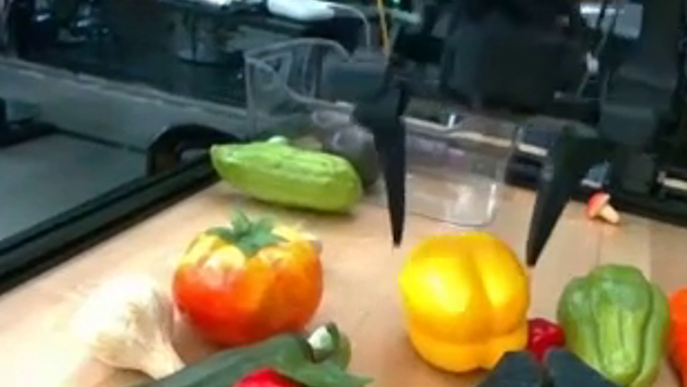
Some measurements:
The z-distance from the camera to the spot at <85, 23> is three hundred ninety-three centimetres.
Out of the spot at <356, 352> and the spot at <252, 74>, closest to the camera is the spot at <356, 352>.
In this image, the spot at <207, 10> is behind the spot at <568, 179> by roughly one hundred sixty-nine centimetres.
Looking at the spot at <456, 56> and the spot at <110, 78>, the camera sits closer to the spot at <456, 56>.
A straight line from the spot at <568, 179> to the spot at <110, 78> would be three hundred seventy-two centimetres long.
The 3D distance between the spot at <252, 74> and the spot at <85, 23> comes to three hundred fifty-five centimetres.
